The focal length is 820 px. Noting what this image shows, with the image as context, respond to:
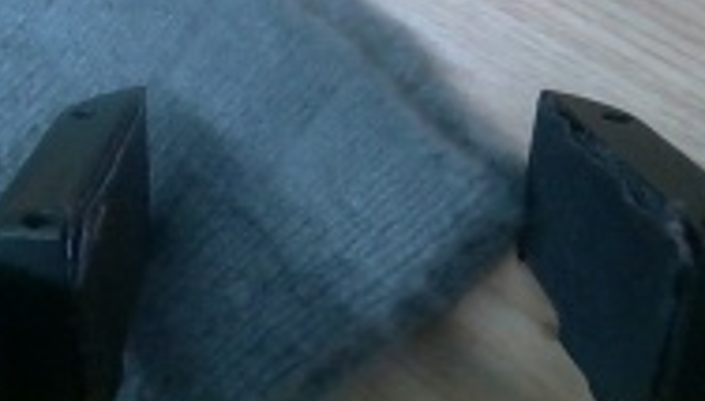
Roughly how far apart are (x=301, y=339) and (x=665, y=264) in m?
0.04

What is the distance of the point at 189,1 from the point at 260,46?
0.01 meters

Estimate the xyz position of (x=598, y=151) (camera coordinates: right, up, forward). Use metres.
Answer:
(0.024, 0.005, 0.083)

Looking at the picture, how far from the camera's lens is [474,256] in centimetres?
9.7

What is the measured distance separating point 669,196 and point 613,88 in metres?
0.05

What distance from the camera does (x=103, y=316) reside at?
0.07 meters

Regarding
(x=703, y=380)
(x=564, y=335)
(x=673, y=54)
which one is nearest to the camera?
(x=703, y=380)

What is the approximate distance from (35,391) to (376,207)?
4.0 cm

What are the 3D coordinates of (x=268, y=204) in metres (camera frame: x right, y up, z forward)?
(-0.010, 0.000, 0.093)

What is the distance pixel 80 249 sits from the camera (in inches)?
2.68

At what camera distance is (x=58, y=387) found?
7.0 cm

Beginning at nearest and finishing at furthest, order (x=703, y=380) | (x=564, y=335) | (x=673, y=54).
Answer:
(x=703, y=380) → (x=564, y=335) → (x=673, y=54)

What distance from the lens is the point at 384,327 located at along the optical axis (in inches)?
4.13

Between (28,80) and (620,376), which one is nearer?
(620,376)

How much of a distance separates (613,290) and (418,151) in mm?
25

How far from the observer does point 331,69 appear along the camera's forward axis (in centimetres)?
9.7

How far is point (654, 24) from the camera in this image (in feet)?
0.39

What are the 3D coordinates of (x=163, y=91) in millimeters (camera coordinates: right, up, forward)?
(-24, 14, 99)

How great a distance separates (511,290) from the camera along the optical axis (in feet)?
0.36

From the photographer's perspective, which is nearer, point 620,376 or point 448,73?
point 620,376

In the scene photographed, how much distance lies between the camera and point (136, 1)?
4.12 inches

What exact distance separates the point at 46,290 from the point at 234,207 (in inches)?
1.17

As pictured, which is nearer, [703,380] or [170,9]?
[703,380]
